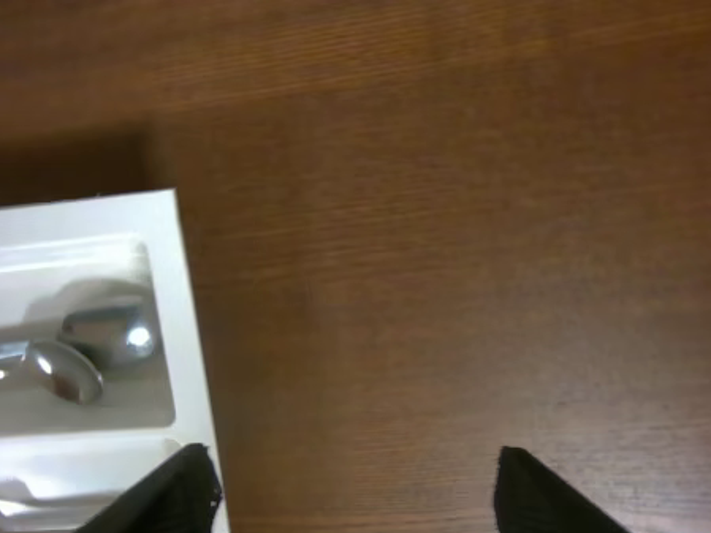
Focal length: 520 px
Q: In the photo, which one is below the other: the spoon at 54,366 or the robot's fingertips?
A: the robot's fingertips
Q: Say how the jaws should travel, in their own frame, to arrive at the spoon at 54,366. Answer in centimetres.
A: left: 16.3 centimetres, then down: 8.6 centimetres, then forward: 16.2 centimetres
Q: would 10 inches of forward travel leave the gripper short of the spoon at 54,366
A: nope
